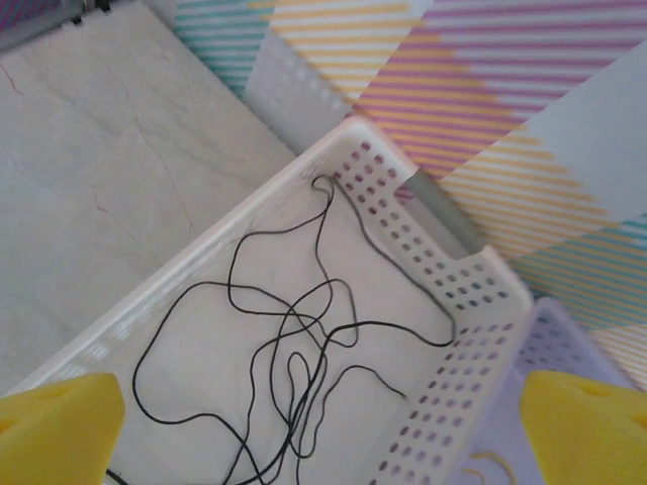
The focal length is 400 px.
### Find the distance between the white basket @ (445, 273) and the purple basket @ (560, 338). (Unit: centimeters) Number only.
10.6

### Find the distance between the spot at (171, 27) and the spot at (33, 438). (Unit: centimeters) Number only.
38.6

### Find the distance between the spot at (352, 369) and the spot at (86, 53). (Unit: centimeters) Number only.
33.3

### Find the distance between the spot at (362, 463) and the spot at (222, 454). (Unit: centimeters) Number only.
10.6

